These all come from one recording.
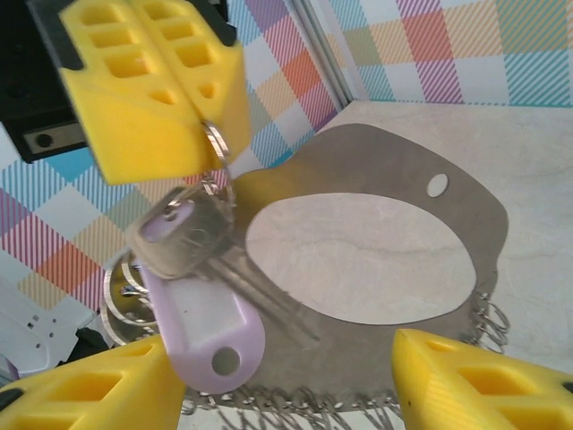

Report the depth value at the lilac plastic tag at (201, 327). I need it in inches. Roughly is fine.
3 inches
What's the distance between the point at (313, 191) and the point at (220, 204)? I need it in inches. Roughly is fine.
24 inches
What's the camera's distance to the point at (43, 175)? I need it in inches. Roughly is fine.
26 inches
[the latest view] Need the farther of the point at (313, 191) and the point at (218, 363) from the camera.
The point at (313, 191)
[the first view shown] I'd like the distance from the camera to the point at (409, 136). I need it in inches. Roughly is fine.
26 inches
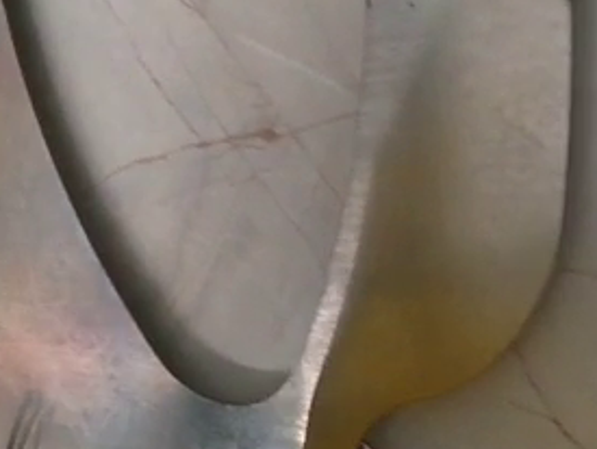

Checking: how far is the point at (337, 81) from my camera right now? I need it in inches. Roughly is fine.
3 inches
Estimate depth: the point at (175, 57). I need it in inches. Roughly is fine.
4 inches
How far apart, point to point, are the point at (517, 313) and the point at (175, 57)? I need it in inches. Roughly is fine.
2 inches
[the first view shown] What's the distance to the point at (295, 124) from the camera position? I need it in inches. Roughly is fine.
36 inches
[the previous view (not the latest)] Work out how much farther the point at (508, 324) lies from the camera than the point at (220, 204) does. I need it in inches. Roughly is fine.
10 inches
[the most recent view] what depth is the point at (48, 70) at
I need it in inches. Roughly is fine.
4 inches
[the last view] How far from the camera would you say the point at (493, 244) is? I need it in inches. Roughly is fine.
3 inches
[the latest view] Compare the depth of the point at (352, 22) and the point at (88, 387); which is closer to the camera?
The point at (352, 22)
